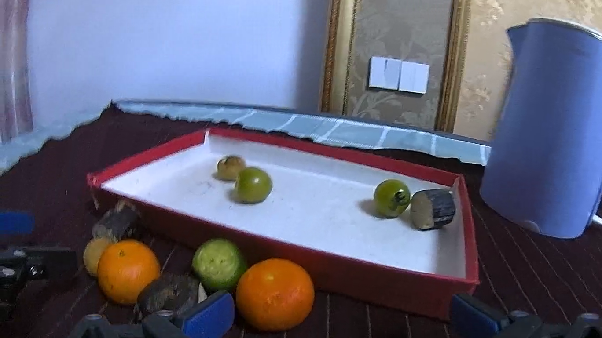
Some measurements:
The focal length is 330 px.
> A vertical partition drawn in the image halfway between the blue kettle and the green fruit at column 392, row 195 splits the picture in two. Which part holds the blue kettle: left or right?
Right.
> Is it false that the dark rough fruit at column 174, row 292 is closer to the camera than the blue kettle?
No.
> Would the dark rough fruit at column 174, row 292 need a longer hook than the green fruit at column 392, row 195 to pull it in to the camera?
No.
> Is the green fruit at column 392, row 195's pixel column index in the image higher than the blue kettle's?
No.
> With y measured upward from the image's bottom edge, which of the dark rough fruit at column 174, row 292 or the blue kettle comes first when sorting by y descending?
The blue kettle.
